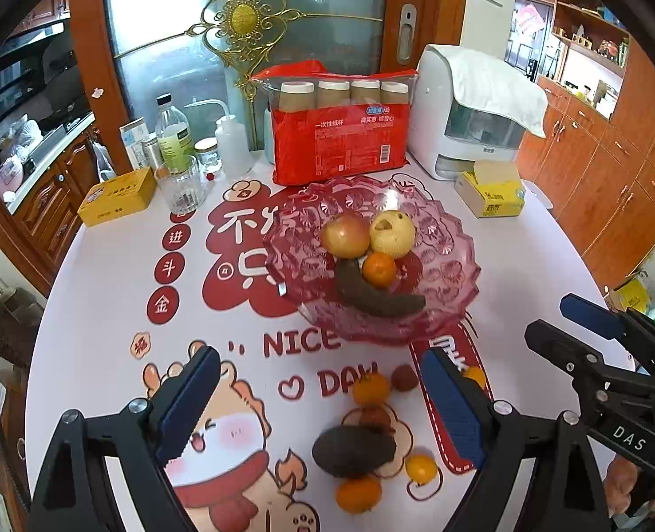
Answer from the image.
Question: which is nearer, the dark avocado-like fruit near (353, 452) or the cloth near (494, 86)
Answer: The dark avocado-like fruit is closest.

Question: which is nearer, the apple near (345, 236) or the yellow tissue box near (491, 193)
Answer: The apple is closest.

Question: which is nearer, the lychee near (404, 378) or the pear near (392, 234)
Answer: The lychee is closest.

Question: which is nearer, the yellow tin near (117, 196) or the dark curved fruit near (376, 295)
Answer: The dark curved fruit is closest.

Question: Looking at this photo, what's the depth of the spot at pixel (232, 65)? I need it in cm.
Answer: Depth: 45 cm.

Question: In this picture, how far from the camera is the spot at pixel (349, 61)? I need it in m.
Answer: Estimated at 0.49 m.

